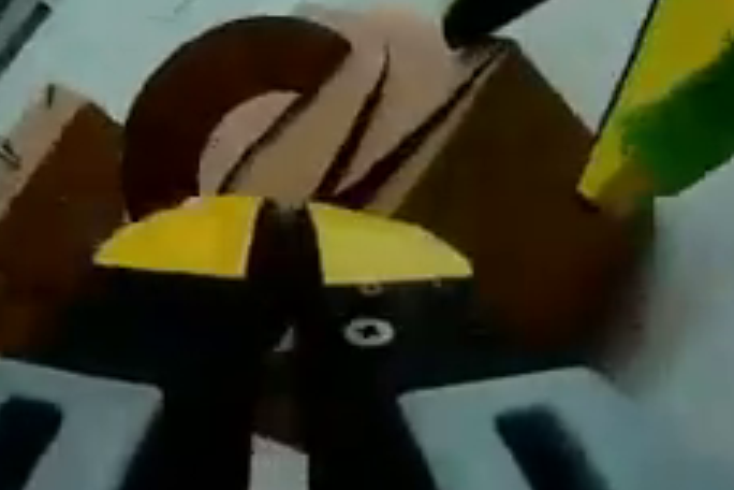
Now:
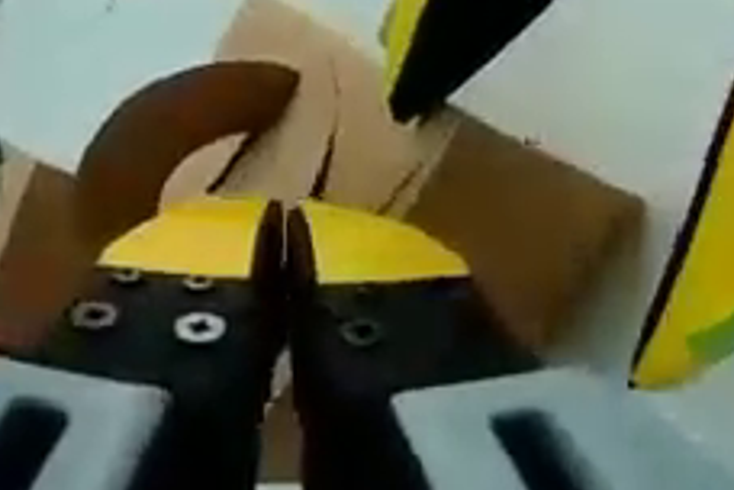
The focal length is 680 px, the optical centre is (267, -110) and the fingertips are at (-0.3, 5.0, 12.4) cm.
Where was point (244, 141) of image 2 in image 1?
[291, 101]
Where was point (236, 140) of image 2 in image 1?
[285, 97]
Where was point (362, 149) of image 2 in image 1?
[403, 97]
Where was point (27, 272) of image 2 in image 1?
[49, 212]
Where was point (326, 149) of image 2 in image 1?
[363, 106]
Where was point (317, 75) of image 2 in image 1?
[367, 46]
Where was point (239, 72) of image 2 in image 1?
[299, 30]
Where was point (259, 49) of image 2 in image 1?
[319, 17]
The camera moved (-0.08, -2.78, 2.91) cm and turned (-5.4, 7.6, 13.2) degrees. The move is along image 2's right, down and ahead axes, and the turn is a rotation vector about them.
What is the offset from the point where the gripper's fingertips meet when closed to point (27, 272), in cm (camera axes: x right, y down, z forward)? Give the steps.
In image 1: (49, 212)
Lens distortion: too large to triangulate
Estimated depth ≈ 25.7 cm
Right of the camera ≈ -10.8 cm
Down from the camera ≈ 17.1 cm
From the fingertips = (right, down, depth) - fingertips = (-10.8, 17.1, 25.7) - (-0.3, 5.0, 12.4) = (-10.5, 12.1, 13.3) cm
Is that point where the fingertips would close? no
